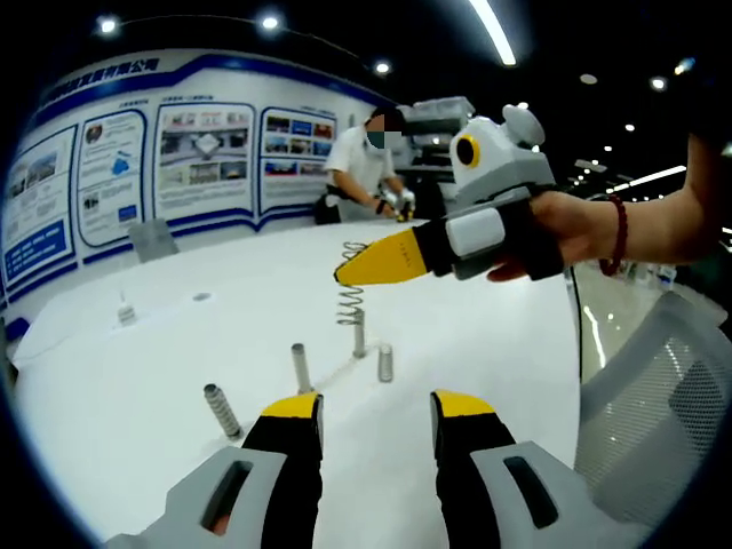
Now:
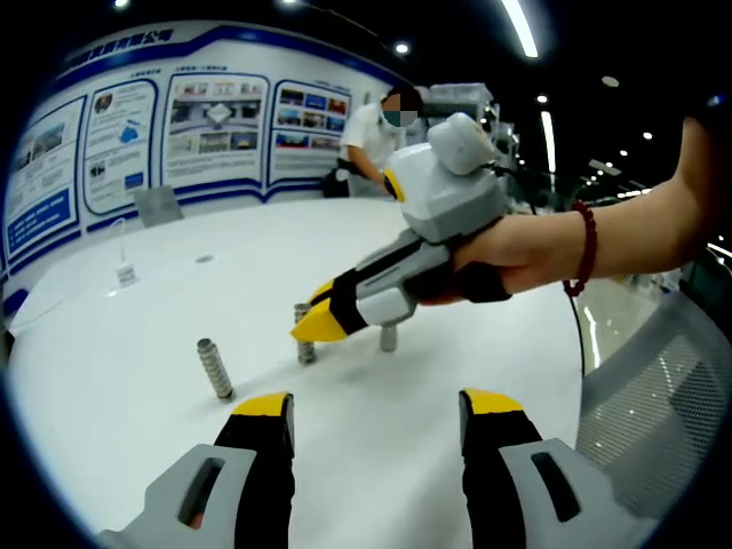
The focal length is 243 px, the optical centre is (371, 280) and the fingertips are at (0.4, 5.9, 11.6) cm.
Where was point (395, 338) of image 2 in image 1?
[391, 367]
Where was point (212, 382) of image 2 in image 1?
[220, 423]
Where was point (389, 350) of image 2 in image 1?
[386, 380]
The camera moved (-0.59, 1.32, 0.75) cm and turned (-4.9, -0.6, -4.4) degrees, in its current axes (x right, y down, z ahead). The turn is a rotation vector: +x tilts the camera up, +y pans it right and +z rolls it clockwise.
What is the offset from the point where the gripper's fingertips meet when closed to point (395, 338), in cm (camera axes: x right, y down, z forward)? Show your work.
Match in image 1: (391, 367)
Lens distortion: small
Without the rotation = (391, 367) rotated by (4.9, 0.6, 4.4) degrees = (387, 346)
Disparity in x = 387 - 395 = -8 px, too small to triangulate
Depth ≈ 24.2 cm
Right of the camera = (x - centre x) * depth / focal length = (395 - 371) * 24.2 / 243 = 2.4 cm
Down from the camera = (y - centre y) * depth / focal length = (338 - 280) * 24.2 / 243 = 5.8 cm
From the fingertips = (right, down, depth) - fingertips = (2.4, 5.8, 24.2) - (0.4, 5.9, 11.6) = (2.0, -0.1, 12.6) cm
Would the fingertips close on that exact spot? no
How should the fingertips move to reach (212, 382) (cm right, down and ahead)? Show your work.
Match in image 1: (220, 423)
Lens distortion: too large to triangulate
Depth ≈ 14.2 cm
Right of the camera ≈ -12.0 cm
Down from the camera ≈ 7.7 cm
From the fingertips = (right, down, depth) - fingertips = (-12.0, 7.7, 14.2) - (0.4, 5.9, 11.6) = (-12.4, 1.8, 2.6) cm
Would the fingertips close on that exact spot? no
